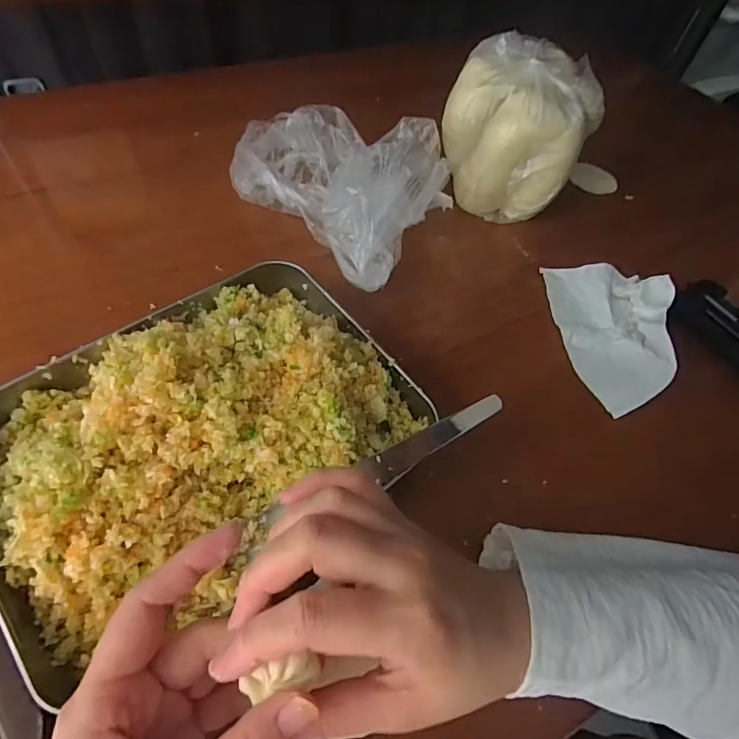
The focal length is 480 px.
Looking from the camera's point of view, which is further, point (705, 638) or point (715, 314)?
point (715, 314)

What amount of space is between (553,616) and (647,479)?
18.0 cm

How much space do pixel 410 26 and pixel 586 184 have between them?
489 mm

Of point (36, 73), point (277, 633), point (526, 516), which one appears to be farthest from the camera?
point (36, 73)

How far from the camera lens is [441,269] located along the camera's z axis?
45.7 cm

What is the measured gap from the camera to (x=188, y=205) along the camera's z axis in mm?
484

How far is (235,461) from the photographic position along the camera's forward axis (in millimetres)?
284

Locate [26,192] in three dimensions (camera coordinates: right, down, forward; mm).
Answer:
(-329, -170, 460)

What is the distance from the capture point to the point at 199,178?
0.50 m

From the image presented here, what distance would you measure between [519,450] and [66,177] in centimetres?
50.2

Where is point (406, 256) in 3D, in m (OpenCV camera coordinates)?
(0.035, -0.108, 0.458)

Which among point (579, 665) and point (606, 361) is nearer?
point (579, 665)

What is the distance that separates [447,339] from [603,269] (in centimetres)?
17.5

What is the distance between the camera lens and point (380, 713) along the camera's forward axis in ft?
0.65

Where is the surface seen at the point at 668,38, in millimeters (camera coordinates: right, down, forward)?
(683, -757, 1094)

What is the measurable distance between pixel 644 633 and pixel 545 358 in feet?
0.70

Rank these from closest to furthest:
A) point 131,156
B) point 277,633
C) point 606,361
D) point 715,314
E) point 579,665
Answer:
1. point 277,633
2. point 579,665
3. point 606,361
4. point 715,314
5. point 131,156

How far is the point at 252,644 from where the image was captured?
178mm

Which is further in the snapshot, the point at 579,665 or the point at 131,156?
the point at 131,156

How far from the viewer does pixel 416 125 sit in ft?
1.42

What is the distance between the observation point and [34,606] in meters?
0.24

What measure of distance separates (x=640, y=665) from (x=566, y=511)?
118 millimetres

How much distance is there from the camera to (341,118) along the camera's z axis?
1.548 ft
